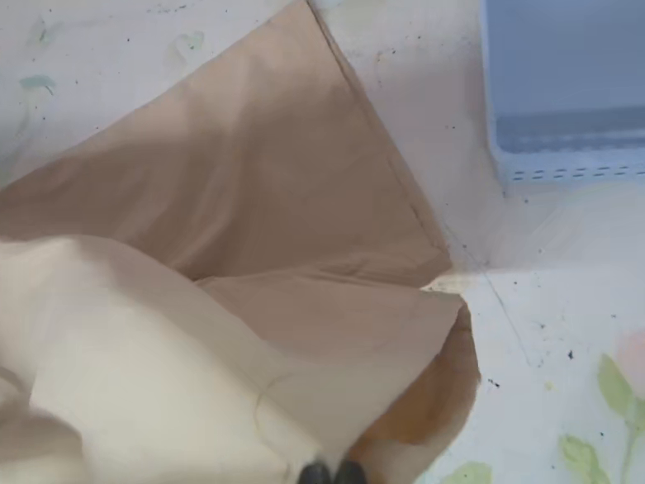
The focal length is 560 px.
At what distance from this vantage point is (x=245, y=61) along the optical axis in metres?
0.545

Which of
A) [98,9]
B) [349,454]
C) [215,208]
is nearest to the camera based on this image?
[349,454]

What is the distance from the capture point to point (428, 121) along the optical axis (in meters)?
0.485

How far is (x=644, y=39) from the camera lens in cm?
44.8

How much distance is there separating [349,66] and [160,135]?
0.656 ft

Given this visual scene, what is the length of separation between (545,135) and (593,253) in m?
0.096

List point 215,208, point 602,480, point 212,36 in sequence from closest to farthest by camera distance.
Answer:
point 602,480, point 215,208, point 212,36

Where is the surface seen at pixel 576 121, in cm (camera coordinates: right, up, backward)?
(21.1, 9.4, -44.9)

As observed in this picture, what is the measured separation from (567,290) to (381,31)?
0.900ft

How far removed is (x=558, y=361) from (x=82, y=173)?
18.38 inches

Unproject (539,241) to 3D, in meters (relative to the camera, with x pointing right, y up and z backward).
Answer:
(0.173, 0.002, -0.440)

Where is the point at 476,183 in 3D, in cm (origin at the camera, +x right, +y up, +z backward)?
(13.0, 4.7, -46.3)

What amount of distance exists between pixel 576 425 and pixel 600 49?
284 mm

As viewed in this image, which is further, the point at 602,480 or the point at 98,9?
the point at 98,9

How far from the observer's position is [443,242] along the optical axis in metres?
0.459

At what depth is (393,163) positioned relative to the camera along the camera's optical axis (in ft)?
1.585

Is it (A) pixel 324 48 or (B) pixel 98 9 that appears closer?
(A) pixel 324 48

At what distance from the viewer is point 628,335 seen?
41.1 cm

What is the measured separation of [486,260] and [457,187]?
0.062 meters

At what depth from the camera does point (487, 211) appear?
1.494 feet

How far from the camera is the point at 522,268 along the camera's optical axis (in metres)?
0.439

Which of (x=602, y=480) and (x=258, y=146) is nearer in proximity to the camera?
(x=602, y=480)

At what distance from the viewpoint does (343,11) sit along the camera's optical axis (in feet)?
1.754
